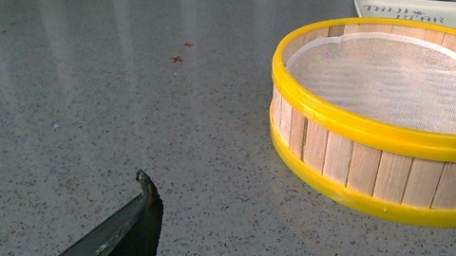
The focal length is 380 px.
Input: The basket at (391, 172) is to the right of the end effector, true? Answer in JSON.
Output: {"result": true}
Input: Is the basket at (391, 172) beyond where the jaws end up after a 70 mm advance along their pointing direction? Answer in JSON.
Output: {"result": true}
